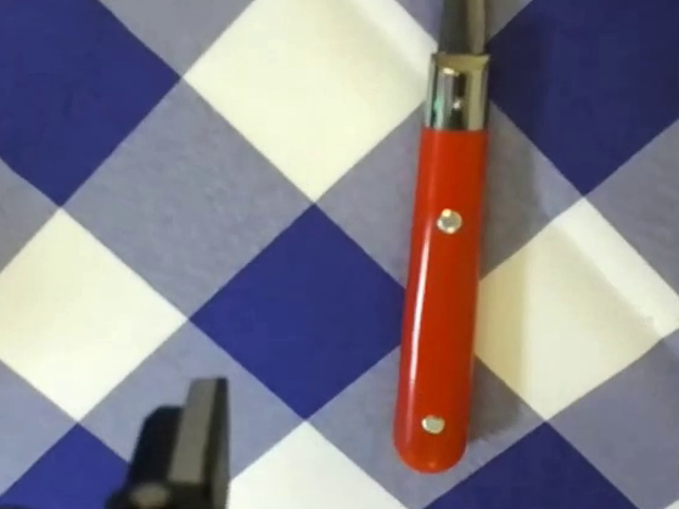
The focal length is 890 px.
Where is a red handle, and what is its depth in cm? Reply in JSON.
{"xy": [452, 157], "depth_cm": 19.2}
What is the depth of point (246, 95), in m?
0.201
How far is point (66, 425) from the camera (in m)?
0.243
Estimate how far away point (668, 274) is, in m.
0.211
